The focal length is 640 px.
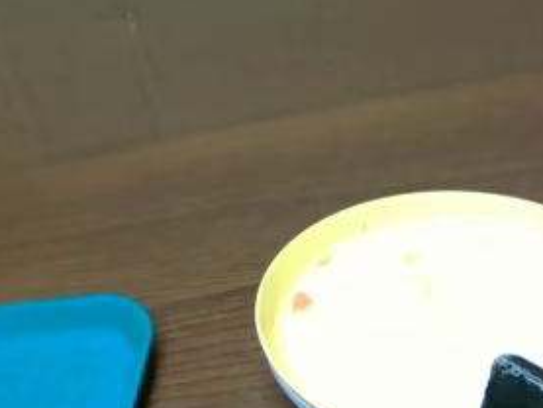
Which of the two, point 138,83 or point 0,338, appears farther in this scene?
point 138,83

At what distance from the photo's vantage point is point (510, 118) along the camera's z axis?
52.4cm

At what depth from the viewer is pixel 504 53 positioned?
1.936ft

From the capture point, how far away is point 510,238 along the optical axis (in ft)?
1.247

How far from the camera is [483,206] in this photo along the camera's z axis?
394 mm

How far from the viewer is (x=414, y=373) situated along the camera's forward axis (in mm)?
323

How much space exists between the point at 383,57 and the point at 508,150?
16.0 centimetres

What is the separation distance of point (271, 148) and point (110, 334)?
0.241 meters

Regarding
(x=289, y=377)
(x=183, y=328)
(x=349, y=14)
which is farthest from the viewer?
(x=349, y=14)

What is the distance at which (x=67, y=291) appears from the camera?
0.442 m

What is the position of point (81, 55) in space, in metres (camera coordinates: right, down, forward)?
(-0.188, -0.146, 0.602)

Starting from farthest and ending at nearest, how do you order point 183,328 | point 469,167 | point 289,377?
point 469,167
point 183,328
point 289,377

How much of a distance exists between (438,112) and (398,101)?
4.7 cm

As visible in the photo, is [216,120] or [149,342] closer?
[149,342]

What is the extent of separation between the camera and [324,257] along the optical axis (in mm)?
389

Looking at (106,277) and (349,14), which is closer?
(106,277)

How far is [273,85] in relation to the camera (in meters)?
0.611

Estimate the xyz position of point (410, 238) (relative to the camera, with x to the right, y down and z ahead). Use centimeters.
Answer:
(8.1, 2.0, 39.8)

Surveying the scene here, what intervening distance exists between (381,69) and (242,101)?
0.436 feet

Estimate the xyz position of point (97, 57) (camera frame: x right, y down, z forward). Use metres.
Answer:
(-0.172, -0.144, 0.603)

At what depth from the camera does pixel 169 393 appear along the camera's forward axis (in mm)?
345

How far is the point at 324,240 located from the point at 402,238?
0.153 feet

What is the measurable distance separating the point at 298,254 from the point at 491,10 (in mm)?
321
